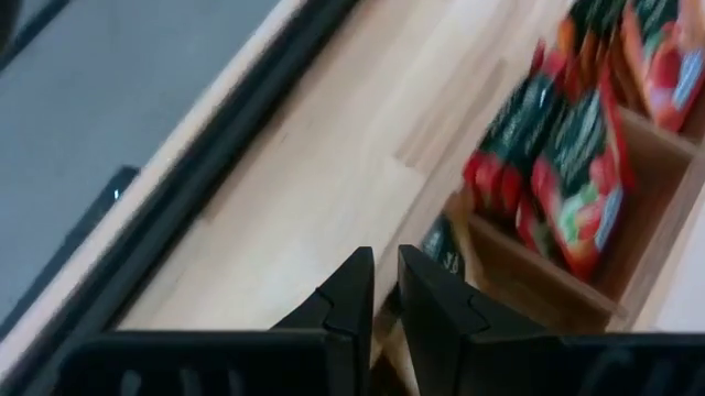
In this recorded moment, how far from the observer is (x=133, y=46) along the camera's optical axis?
1035 mm

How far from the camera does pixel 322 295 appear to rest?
7.3 centimetres

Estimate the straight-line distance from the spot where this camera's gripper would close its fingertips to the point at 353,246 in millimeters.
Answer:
76

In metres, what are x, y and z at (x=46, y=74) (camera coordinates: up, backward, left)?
(0.368, -1.015, 0.885)

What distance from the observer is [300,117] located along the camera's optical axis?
8.11 inches

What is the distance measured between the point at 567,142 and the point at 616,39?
52mm

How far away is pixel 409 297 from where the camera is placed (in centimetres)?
8.8

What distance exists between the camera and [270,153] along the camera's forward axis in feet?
0.66

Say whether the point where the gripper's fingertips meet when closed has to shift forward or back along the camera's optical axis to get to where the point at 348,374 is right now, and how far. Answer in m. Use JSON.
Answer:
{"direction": "back", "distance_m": 0.061}

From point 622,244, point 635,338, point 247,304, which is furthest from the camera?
point 247,304

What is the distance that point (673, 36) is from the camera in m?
0.14

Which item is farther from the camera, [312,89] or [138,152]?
[138,152]

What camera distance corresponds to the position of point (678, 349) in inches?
1.37

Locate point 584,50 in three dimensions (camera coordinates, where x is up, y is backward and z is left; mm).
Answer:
(58, -134, -87)

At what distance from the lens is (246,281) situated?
0.18m

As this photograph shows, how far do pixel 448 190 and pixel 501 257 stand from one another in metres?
0.06

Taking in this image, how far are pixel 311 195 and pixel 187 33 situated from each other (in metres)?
1.07

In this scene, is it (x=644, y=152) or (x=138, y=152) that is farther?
(x=138, y=152)

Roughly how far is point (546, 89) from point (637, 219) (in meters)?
0.07

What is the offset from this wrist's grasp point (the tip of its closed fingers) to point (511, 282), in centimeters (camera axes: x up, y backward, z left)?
(-1.5, -4.2, -5.7)

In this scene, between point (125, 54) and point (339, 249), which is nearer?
point (339, 249)

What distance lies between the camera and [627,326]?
126 mm

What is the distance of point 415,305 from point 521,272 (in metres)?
0.08

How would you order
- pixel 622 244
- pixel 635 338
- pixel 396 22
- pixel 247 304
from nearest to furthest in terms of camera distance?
pixel 635 338 < pixel 622 244 < pixel 247 304 < pixel 396 22

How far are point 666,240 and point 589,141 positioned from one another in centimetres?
5.0

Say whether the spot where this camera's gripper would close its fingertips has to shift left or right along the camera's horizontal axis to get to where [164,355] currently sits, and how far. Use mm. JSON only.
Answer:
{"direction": "left", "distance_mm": 29}

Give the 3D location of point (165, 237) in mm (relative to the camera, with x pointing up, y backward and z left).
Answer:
(-18, -180, 96)
